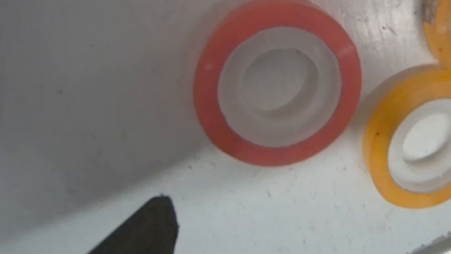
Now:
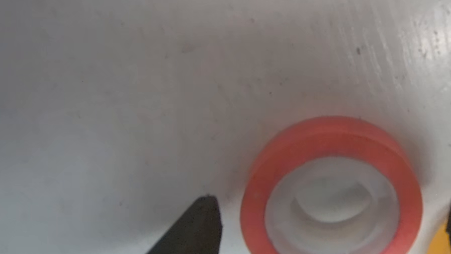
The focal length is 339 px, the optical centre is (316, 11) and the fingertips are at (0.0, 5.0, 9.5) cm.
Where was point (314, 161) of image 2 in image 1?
[264, 31]
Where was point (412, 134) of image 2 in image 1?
[351, 13]
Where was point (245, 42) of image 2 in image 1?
out of view
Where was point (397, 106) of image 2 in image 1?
out of view
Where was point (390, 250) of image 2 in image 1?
[334, 120]
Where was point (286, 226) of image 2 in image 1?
[239, 102]
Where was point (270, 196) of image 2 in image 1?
[222, 68]
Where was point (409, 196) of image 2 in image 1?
[349, 65]
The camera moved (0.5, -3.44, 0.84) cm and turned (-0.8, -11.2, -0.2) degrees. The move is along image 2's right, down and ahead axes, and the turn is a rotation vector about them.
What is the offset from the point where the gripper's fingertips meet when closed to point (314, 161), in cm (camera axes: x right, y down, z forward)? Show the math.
In image 1: (264, 31)
Lens distortion: small
Without the rotation = (264, 31) rotated by (0.8, 11.2, 0.2) degrees = (331, 26)
Disparity in y = 26 - 161 = -135 px
Pixels from centre = 26 - 11 = 15 px
Depth = (focal length * move down - pixels from centre * move ahead) / disparity = (339 * (-3.44) - 15 * 0.84) / (-135) = (-1166.16 - 12.6) / (-135) = -1178.76 / (-135) = 8.7 cm
Right of the camera ≈ -0.1 cm
Down from the camera ≈ 3.6 cm
Offset = (right, down, depth) - fingertips = (-0.1, 3.6, 8.7) - (0.0, 5.0, 9.5) = (-0.1, -1.4, -0.8) cm
Would closing now pinch that exact spot? maybe
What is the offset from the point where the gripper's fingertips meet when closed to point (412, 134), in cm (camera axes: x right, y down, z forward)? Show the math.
In image 1: (351, 13)
Lens distortion: small
Without the rotation = (351, 13) rotated by (0.8, 11.2, 0.2) degrees = (420, 8)
Disparity in y = 8 - 134 = -126 px
Pixels from centre = 8 - 11 = -3 px
Depth = (focal length * move down - pixels from centre * move ahead) / disparity = (339 * (-3.44) - (-3) * 0.84) / (-126) = (-1166.16 - (-2.52)) / (-126) = -1163.64 / (-126) = 9.2 cm
Right of the camera ≈ 2.6 cm
Down from the camera ≈ 3.1 cm
Offset = (right, down, depth) - fingertips = (2.6, 3.1, 9.2) - (0.0, 5.0, 9.5) = (2.6, -1.9, -0.3) cm
Would closing now pinch that exact spot? no
